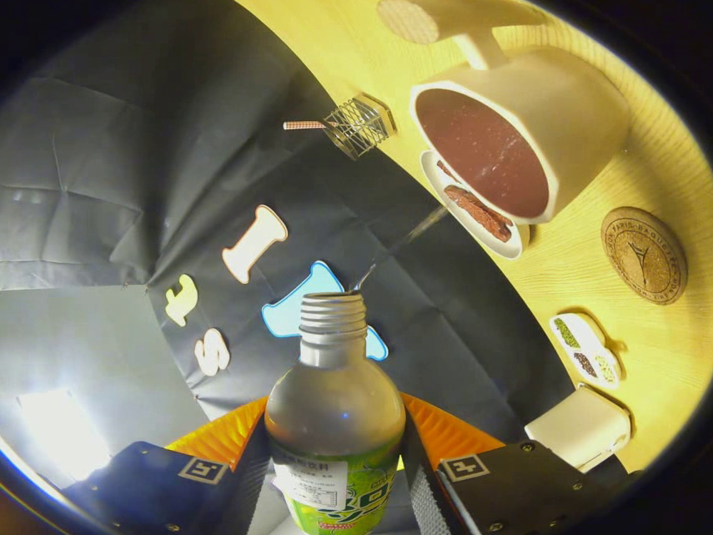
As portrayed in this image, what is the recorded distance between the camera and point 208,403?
0.89 metres

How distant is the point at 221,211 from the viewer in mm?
918

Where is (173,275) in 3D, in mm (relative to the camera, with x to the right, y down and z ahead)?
(-831, 28, 1045)

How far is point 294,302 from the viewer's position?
2.437 ft

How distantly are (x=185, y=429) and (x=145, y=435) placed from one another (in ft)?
0.76

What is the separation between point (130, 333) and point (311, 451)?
1.52 m

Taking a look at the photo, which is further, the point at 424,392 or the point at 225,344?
the point at 225,344

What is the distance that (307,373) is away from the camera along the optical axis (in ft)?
0.33

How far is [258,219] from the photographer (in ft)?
2.75

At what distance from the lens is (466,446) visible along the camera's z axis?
0.08 meters

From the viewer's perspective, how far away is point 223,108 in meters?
0.60

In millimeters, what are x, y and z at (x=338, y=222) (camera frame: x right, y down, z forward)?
(-45, -137, 713)

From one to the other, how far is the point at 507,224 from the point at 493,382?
44.2 cm

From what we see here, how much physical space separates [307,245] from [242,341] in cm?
43.3

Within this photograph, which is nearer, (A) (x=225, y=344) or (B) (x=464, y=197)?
(B) (x=464, y=197)

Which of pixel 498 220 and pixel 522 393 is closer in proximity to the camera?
pixel 498 220

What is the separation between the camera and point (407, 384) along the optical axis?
1.944 ft

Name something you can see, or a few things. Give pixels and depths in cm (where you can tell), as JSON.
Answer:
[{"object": "table", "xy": [630, 326]}, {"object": "bottle", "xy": [335, 431], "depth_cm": 8.3}, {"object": "coaster", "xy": [644, 255]}, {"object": "cup", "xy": [529, 134]}]
